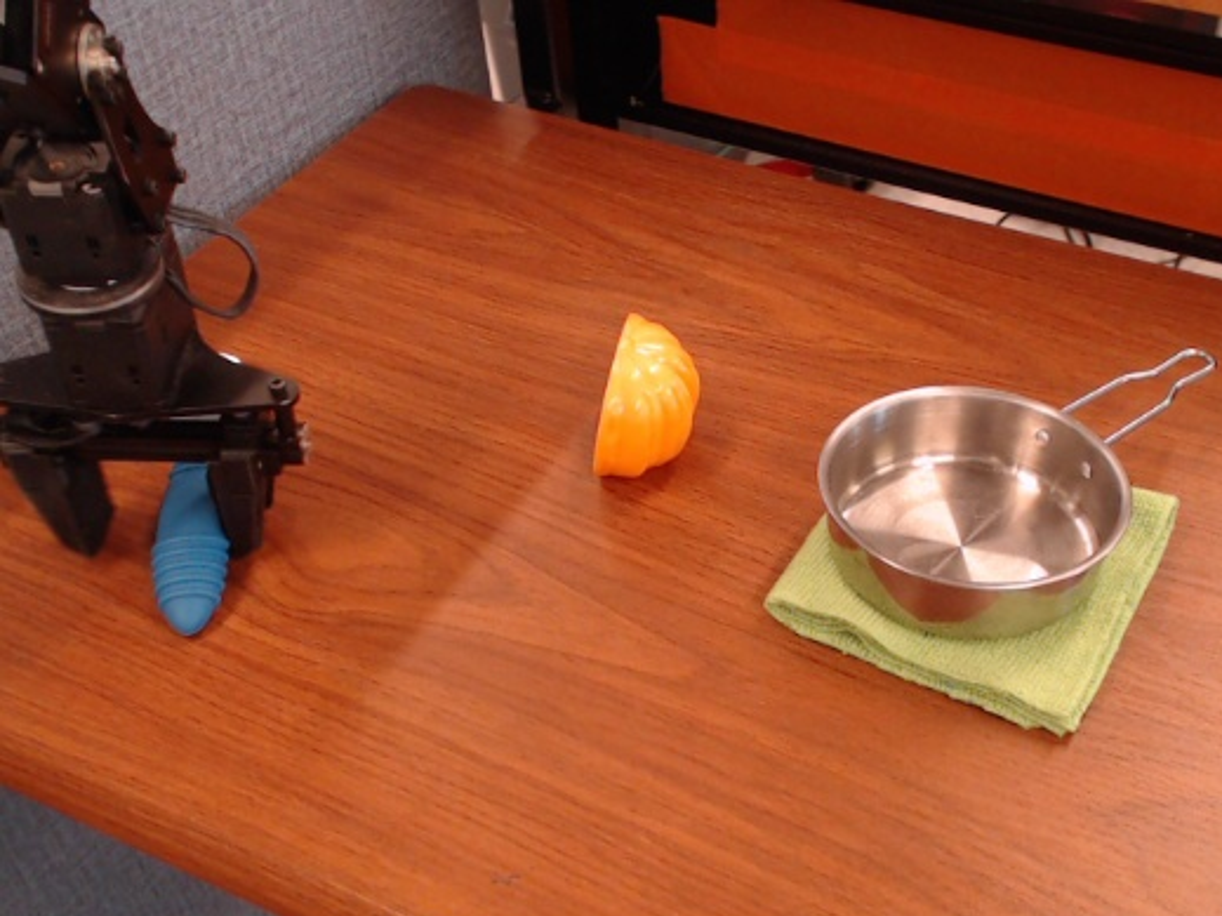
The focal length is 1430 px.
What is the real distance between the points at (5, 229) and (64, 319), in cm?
3.0
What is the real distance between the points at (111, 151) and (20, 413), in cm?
11.4
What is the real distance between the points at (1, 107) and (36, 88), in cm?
2.0
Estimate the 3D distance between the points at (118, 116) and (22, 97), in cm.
3.9
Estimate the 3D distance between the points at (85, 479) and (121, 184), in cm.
12.1
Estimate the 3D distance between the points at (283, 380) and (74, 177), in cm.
8.9
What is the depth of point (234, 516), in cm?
47.0
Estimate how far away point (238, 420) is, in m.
0.454
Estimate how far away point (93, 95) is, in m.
0.360
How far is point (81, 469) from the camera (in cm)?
47.3
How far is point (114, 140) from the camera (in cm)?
37.1
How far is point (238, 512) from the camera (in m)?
0.468
